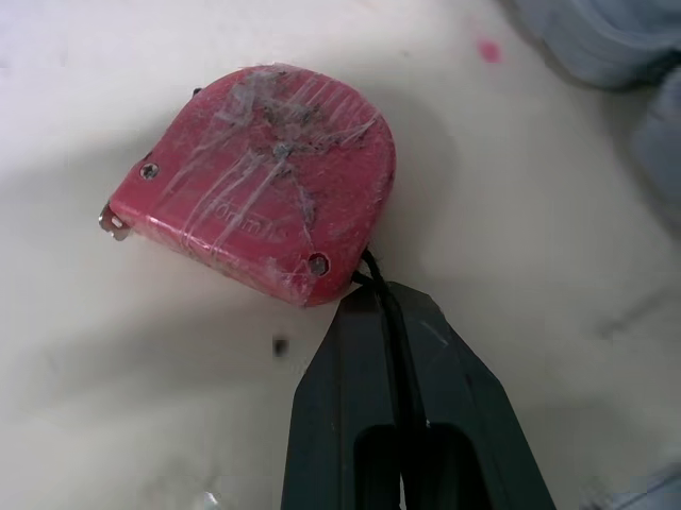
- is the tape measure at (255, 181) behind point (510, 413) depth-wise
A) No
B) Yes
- B) Yes
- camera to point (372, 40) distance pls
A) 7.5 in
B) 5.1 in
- B) 5.1 in
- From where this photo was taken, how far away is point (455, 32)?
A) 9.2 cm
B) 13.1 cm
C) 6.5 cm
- B) 13.1 cm
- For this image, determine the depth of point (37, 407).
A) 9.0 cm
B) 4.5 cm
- A) 9.0 cm
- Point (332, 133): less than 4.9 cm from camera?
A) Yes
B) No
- B) No
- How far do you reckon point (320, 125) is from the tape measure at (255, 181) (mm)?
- 22 mm.
